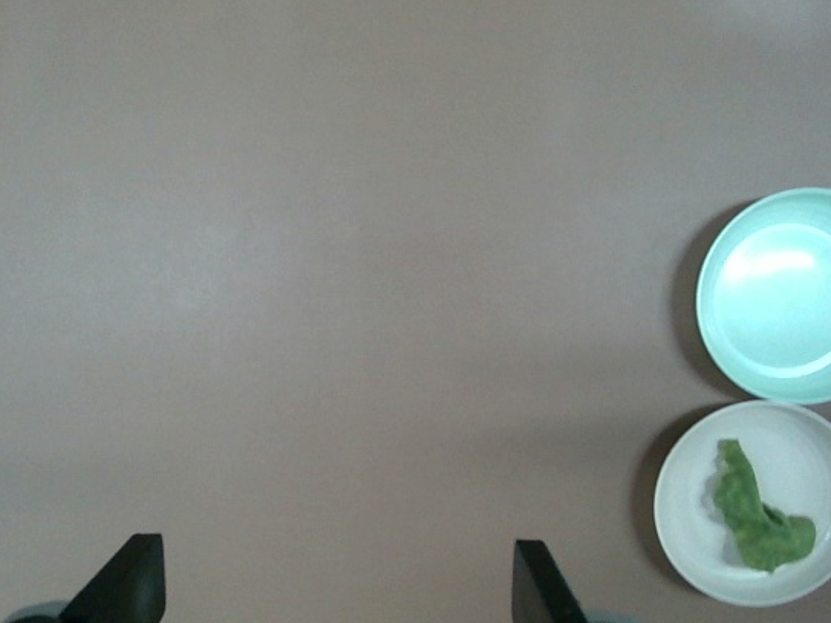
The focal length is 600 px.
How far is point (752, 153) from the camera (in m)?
0.559
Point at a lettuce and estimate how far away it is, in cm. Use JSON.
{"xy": [759, 522], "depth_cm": 55.9}
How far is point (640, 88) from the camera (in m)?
0.557
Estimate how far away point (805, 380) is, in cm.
55.6
